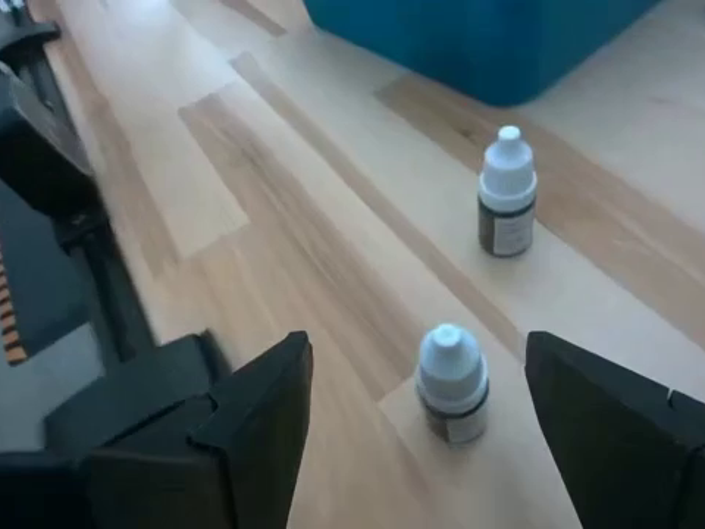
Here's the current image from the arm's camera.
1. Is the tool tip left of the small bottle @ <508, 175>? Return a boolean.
True
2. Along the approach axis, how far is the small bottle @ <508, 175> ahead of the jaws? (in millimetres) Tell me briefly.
About 50mm, forward only.
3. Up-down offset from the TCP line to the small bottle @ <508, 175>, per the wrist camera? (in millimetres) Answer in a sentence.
Shift 31mm up to line up.
